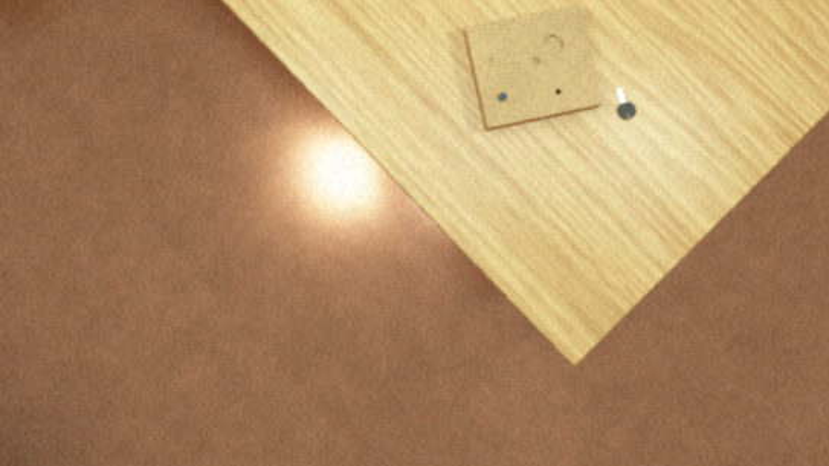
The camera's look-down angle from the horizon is 89°.
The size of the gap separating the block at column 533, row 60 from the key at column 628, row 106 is 0.028 m.
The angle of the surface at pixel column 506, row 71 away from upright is 90°.
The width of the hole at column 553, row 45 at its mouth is 0.028 m.
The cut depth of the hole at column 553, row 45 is 0.006 m.
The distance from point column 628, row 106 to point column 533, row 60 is 0.147 m.
